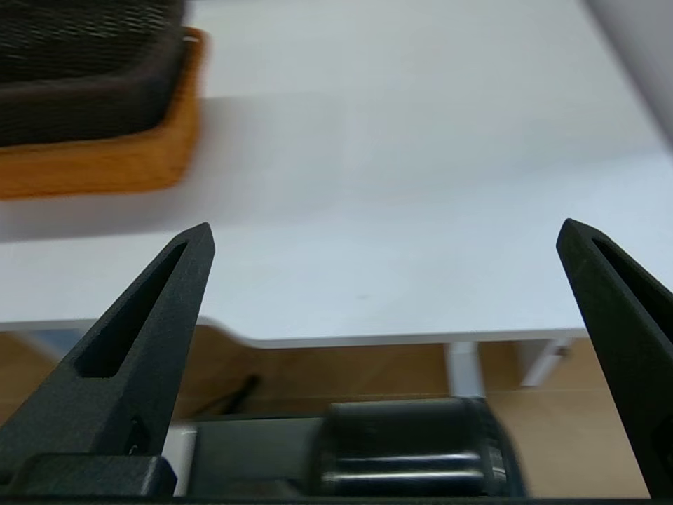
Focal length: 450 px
Q: At what distance from the camera does the white tabletop at x=427, y=211 appear?
a. 62.6 cm
b. 41.8 cm
A: b
Q: What distance is the dark brown basket at x=34, y=104 from the camera at?
a. 38.3 cm
b. 77.9 cm
c. 158.6 cm
A: a
Q: How far does the camera sit from the orange basket at x=75, y=164?
a. 41.6 cm
b. 77.0 cm
A: a
